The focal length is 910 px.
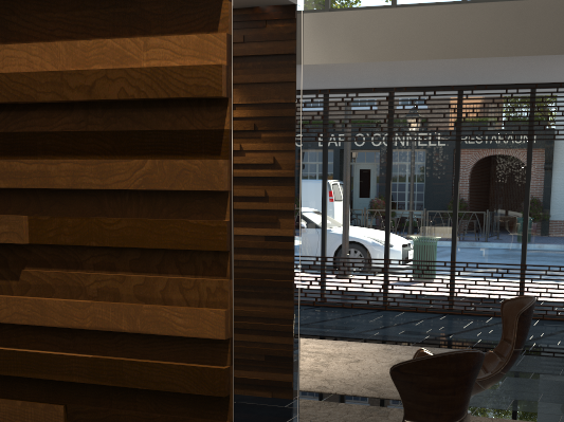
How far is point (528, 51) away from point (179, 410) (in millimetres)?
8007

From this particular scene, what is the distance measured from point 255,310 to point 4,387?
489 millimetres

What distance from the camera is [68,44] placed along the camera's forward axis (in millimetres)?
1555

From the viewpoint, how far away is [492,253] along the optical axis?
446 inches

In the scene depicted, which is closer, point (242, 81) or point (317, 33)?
point (242, 81)

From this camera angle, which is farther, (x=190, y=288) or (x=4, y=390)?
(x=4, y=390)

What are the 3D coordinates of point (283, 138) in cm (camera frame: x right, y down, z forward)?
(0, -13, 166)

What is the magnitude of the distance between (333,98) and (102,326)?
10.7 metres

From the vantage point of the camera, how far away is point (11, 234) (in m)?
1.59

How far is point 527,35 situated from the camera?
8.90m

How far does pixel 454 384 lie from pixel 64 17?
8.14 ft

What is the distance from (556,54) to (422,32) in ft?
4.27

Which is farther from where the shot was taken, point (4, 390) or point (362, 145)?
point (362, 145)

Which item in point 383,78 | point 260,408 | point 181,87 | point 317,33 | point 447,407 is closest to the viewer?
point 181,87

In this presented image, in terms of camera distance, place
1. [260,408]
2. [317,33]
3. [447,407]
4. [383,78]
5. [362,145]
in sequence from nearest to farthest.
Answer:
[260,408], [447,407], [317,33], [383,78], [362,145]

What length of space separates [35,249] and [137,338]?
245 millimetres

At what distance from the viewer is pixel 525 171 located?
11.2 m

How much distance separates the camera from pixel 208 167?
1450 millimetres

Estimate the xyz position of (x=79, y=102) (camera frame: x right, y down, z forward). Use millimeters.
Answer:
(-331, -174, 1560)

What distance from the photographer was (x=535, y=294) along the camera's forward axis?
11.1 metres

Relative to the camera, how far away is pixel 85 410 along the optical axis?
1570 mm

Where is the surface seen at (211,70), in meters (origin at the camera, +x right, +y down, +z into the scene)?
(-0.11, -0.21, 1.44)

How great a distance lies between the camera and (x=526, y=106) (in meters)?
11.1
